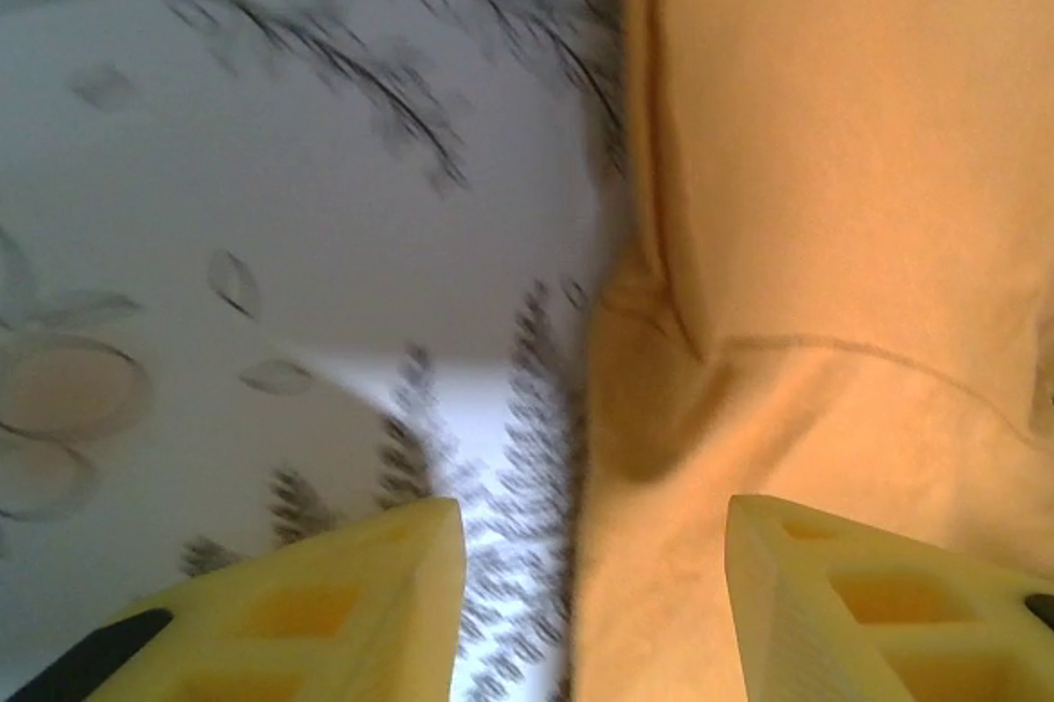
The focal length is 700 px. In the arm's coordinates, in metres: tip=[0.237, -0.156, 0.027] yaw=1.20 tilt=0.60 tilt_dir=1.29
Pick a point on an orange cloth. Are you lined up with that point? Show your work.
Orange cloth: at (874, 314)
Going straight down, the gripper lands at: (537, 467)
Offset right in the image ≈ 0.070 m
Offset up in the image ≈ 0.008 m
Image right, in the arm's axes = (cos(yaw), sin(yaw)) = (cos(1.20), sin(1.20)) = (0.362, 0.932)
Image up, in the arm's axes = (-sin(yaw), cos(yaw)) = (-0.932, 0.362)
Move = offset right × image right + offset up × image up = 0.070 × (0.362, 0.932) + 0.008 × (-0.932, 0.362) = (0.018, 0.068) m
New position = tip + move = (0.237, -0.156) + (0.018, 0.068) = (0.255, -0.088) m
Length of the move = √(0.018² + 0.068²) = 0.070 m
Lined up (within 0.02 m)? 0.070 ≥ 0.02, so no
